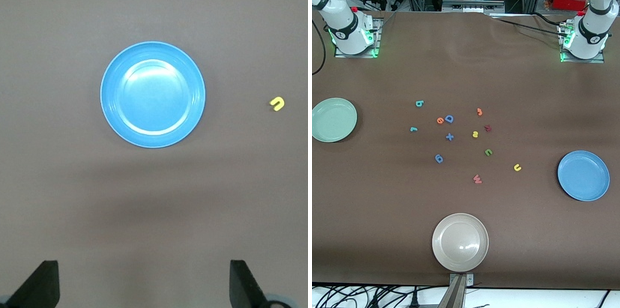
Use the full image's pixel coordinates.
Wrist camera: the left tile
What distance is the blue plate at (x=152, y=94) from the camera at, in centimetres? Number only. 56.7
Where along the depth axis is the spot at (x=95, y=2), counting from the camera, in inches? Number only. 21.2
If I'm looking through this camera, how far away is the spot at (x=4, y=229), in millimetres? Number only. 629
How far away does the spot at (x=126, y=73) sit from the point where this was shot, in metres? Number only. 0.558
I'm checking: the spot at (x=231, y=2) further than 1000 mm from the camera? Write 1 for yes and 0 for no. 0
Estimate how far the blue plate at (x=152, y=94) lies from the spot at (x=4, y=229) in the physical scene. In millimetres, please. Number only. 428
